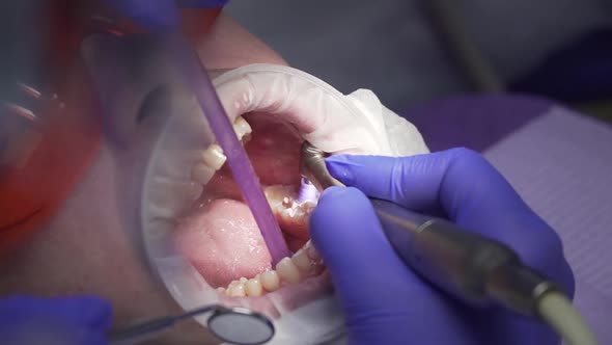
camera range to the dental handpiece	36.9 centimetres
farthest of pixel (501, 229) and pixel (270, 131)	pixel (270, 131)
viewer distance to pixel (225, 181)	50.3 centimetres
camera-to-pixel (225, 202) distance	51.0 centimetres
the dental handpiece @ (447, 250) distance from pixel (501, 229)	5.2 centimetres
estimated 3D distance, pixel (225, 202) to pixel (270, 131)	4.6 centimetres
